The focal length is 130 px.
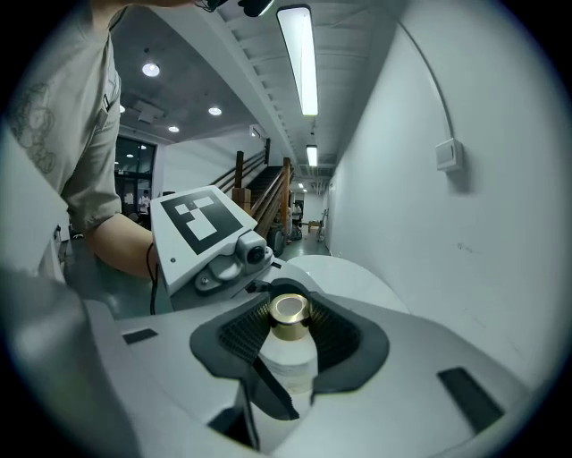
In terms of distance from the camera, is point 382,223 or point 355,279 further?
point 382,223

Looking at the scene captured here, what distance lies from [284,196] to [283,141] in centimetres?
132.0

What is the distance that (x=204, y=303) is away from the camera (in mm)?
89

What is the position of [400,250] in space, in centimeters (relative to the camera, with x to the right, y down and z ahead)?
(55.1, 11.7, 55.5)

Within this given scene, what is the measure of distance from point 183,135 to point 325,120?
24.897 feet

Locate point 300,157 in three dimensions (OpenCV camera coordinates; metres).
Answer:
(0.341, -2.075, 3.781)

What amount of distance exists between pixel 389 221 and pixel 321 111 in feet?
6.41

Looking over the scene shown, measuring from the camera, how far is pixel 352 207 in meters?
1.61

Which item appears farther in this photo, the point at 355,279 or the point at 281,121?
the point at 281,121

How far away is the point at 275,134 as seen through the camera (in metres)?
2.17

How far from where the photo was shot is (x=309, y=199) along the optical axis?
16.260 feet

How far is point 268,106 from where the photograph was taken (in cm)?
146.6

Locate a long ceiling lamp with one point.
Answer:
(299, 55)

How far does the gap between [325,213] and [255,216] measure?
2.95 m

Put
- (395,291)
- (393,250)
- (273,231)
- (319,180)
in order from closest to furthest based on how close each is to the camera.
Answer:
(395,291), (393,250), (273,231), (319,180)

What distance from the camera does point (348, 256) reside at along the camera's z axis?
1612mm

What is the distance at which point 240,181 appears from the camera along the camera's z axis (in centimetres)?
377.1

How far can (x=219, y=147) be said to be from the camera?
111.73 inches
